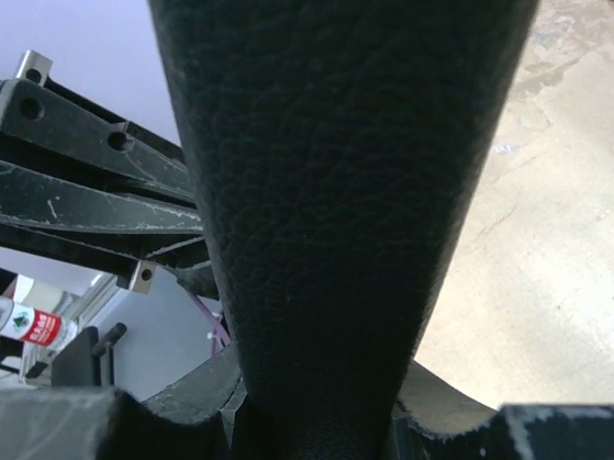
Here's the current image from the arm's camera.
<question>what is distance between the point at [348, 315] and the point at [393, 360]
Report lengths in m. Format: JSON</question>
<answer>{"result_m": 0.012}</answer>
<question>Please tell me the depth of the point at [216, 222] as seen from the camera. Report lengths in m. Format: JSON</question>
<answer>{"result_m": 0.066}</answer>
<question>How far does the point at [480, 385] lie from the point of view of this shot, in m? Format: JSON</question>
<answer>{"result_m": 0.373}</answer>
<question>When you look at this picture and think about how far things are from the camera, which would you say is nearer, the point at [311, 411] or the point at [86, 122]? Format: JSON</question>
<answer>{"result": "point at [311, 411]"}</answer>
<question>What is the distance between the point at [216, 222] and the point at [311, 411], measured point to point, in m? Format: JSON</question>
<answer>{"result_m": 0.040}</answer>
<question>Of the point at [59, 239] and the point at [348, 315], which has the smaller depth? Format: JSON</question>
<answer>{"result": "point at [348, 315]"}</answer>
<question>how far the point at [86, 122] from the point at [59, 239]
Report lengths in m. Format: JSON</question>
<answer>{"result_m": 0.051}</answer>
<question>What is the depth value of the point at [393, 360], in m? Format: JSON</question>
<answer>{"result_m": 0.075}</answer>
